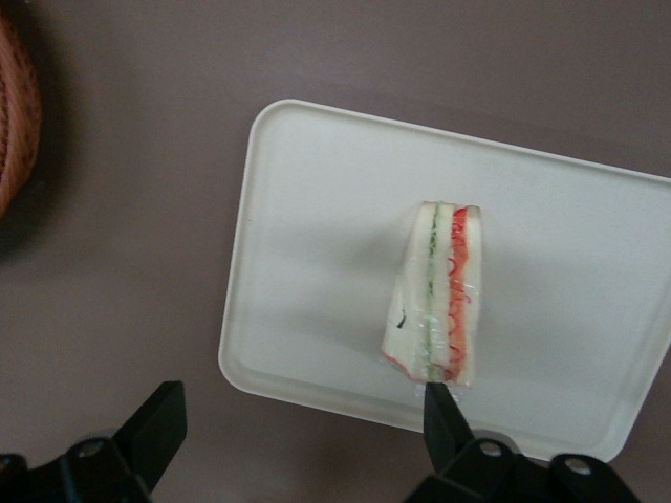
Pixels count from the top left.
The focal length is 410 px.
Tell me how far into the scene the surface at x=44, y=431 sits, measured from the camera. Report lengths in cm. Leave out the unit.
43.0
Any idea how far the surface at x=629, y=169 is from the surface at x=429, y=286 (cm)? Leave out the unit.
17.9
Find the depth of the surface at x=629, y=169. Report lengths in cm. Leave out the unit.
31.1
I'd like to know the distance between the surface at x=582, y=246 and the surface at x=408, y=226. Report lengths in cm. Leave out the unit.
14.1
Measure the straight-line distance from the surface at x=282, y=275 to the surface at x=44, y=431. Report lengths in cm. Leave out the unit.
32.0
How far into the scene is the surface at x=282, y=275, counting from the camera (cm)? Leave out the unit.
36.0
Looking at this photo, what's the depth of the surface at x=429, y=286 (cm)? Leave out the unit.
31.6
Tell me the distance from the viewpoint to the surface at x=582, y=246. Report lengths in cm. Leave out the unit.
32.8
